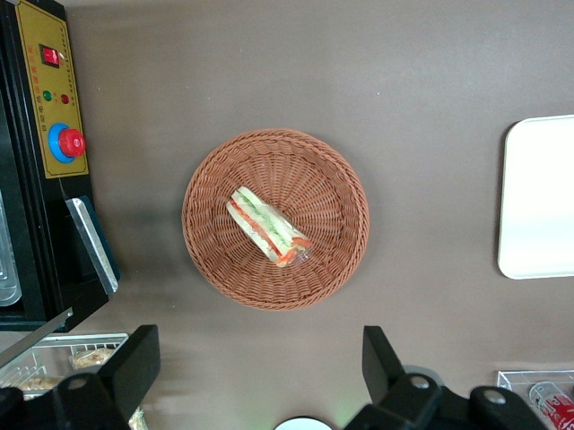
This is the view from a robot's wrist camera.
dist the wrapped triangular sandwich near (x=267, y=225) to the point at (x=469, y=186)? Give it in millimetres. Approx. 337mm
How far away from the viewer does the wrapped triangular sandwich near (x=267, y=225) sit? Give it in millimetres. Approx. 504mm
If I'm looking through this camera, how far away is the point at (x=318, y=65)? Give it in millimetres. Approx. 534mm
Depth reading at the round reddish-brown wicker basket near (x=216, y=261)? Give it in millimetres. Approx. 588mm
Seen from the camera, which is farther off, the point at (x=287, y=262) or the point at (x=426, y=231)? The point at (x=426, y=231)
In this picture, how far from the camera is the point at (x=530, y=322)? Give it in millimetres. Approx. 618mm
